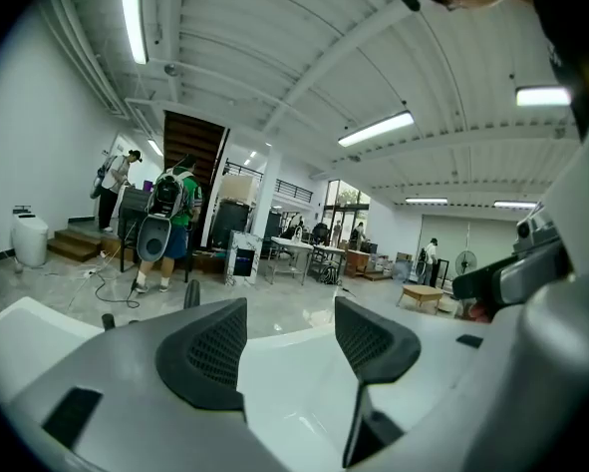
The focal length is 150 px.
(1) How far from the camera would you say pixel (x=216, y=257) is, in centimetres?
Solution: 240.3 centimetres from the camera.
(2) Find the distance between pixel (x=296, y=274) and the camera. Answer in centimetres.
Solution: Maybe 350.2 centimetres.
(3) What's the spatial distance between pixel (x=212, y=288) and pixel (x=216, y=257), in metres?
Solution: About 0.658 metres.
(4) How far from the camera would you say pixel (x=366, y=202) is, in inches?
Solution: The camera is 200.6 inches from pixel (x=366, y=202).
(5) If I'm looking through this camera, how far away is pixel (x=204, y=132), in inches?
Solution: Approximately 94.6 inches.
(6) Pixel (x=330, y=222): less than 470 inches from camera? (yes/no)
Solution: yes
